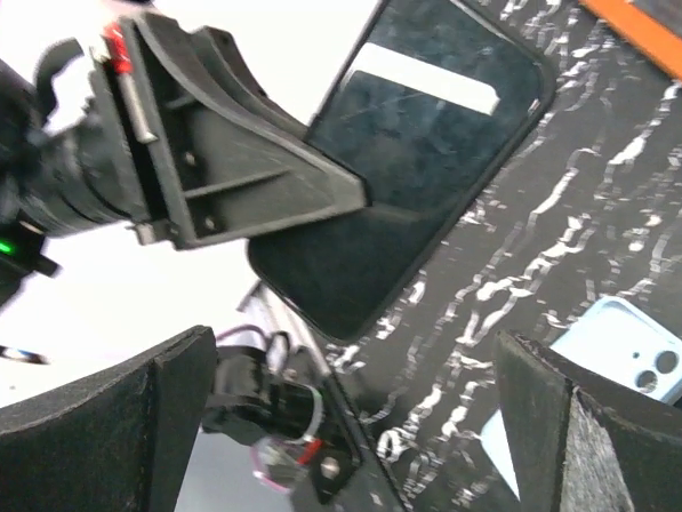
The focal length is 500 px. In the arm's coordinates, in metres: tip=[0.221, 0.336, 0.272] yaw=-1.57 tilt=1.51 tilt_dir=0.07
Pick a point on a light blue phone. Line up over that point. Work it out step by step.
Light blue phone: pixel (617, 343)
Spot straight below the gripper: (677, 470)
Error right in the picture ≈ -0.009 m
Error up in the picture ≈ 0.086 m
Picture right, in the arm's axes = (cos(yaw), sin(yaw)) = (cos(-1.57), sin(-1.57)) = (0.001, -1.000)
Picture up, in the arm's axes = (-sin(yaw), cos(yaw)) = (1.000, 0.001)
Move = error right × picture right + error up × picture up = -0.009 × (0.001, -1.000) + 0.086 × (1.000, 0.001) = (0.086, 0.009) m
Goal = tip + move = (0.221, 0.336) + (0.086, 0.009) = (0.307, 0.345) m
Distance to move = √(0.086² + 0.009²) = 0.086 m
Lined up already (within 0.02 m)? 0.086 ≥ 0.02, so no
